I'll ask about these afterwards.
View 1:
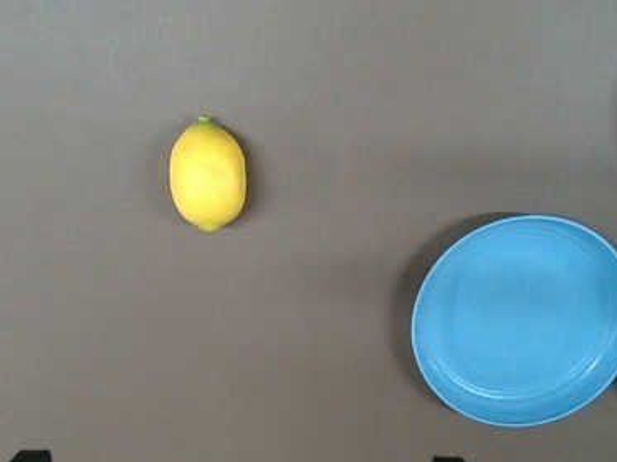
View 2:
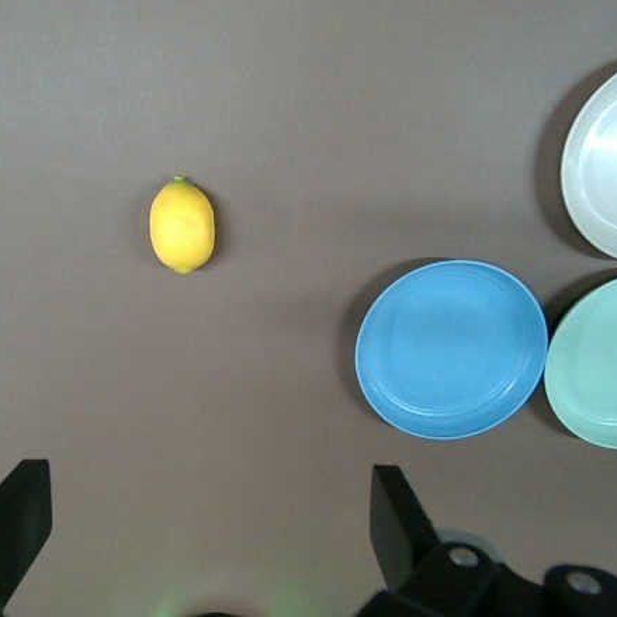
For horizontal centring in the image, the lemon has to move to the right.
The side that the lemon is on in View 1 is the left.
